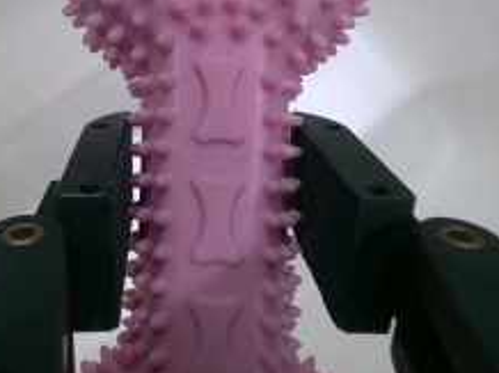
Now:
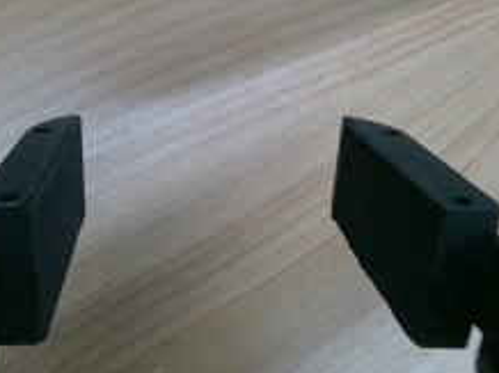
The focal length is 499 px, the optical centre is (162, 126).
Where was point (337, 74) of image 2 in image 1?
out of view
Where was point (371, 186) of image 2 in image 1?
on the gripper
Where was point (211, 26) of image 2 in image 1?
out of view
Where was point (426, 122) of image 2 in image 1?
out of view
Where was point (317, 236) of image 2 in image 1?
out of view
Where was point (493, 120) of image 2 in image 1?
out of view
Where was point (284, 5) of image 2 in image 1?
out of view
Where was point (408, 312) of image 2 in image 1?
on the gripper
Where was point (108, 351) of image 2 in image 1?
out of view
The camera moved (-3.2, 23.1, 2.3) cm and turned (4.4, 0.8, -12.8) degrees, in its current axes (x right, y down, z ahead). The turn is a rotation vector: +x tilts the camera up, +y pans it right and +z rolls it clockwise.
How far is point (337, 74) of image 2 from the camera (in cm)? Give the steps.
Match in image 1: out of view, so can't triangulate
Depth by eye ≈ 15.8 cm
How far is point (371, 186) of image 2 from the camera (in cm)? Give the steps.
Match in image 1: it moves with the camera, so can't triangulate
Depth by eye ≈ 8.8 cm
